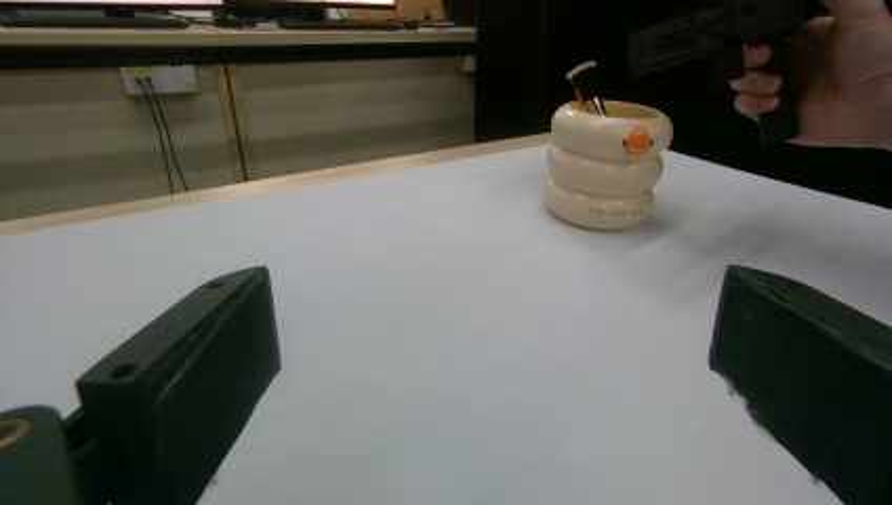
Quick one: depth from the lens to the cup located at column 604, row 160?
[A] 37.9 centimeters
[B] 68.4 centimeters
A

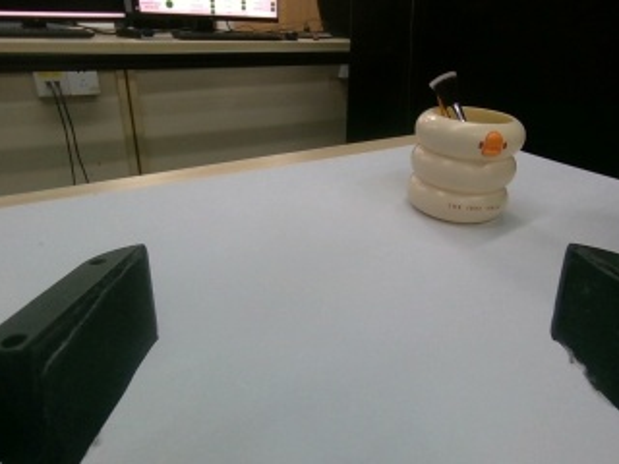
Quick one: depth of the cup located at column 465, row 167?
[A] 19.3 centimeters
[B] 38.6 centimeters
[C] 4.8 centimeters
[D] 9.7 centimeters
B

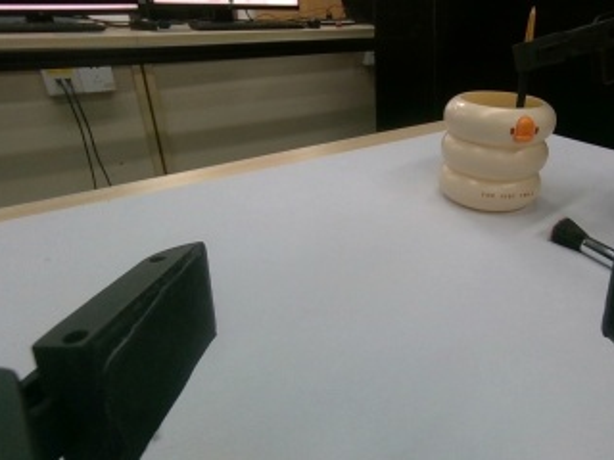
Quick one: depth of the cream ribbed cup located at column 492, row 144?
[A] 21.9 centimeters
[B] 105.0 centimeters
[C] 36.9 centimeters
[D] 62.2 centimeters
C

